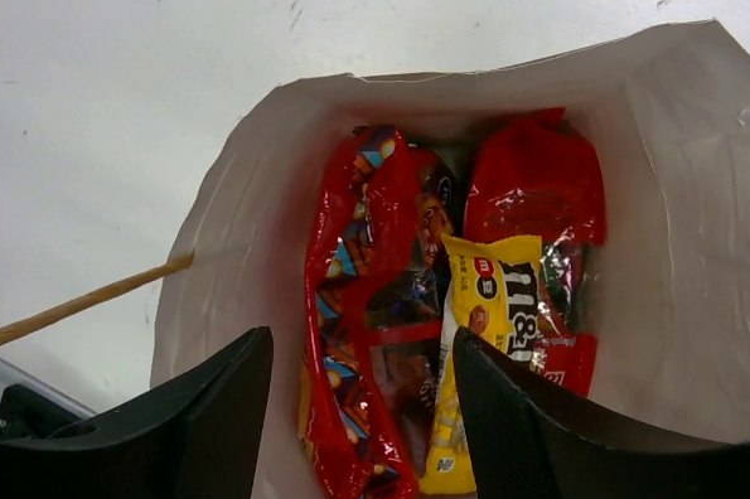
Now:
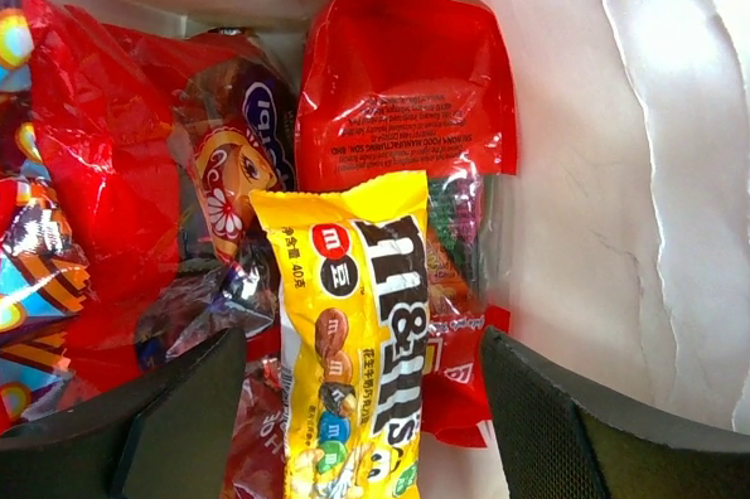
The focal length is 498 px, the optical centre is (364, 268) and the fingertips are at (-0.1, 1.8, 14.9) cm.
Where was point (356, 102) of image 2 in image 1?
[503, 192]
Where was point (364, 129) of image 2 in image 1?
[507, 208]
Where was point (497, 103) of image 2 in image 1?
[592, 199]
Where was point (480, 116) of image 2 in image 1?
[581, 206]
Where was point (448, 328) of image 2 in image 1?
[549, 342]
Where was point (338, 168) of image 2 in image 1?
[488, 229]
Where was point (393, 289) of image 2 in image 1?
[517, 302]
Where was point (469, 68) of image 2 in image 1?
[576, 177]
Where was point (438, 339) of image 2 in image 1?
[543, 348]
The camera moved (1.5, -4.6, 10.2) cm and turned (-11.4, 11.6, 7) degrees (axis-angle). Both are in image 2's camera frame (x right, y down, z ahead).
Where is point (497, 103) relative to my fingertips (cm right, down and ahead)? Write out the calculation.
In image 1: (592, 199)
Lens distortion: small, but there's too little parallax to triangulate reliably
Depth ≈ 15.4 cm
Right of the camera = (x - centre x) * depth / focal length = (497 - 364) * 15.4 / 498 = 4.1 cm
Down from the camera = (y - centre y) * depth / focal length = (103 - 268) * 15.4 / 498 = -5.1 cm
From the fingertips = (right, down, depth) - fingertips = (4.1, -5.1, 15.4) - (-0.1, 1.8, 14.9) = (4.2, -6.9, 0.5) cm
Between the fingers? no
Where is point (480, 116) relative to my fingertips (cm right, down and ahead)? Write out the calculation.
In image 1: (581, 206)
Lens distortion: small, but there's too little parallax to triangulate reliably
Depth ≈ 15.6 cm
Right of the camera = (x - centre x) * depth / focal length = (480 - 364) * 15.6 / 498 = 3.6 cm
Down from the camera = (y - centre y) * depth / focal length = (116 - 268) * 15.6 / 498 = -4.8 cm
From the fingertips = (right, down, depth) - fingertips = (3.6, -4.8, 15.6) - (-0.1, 1.8, 14.9) = (3.7, -6.6, 0.7) cm
Between the fingers? no
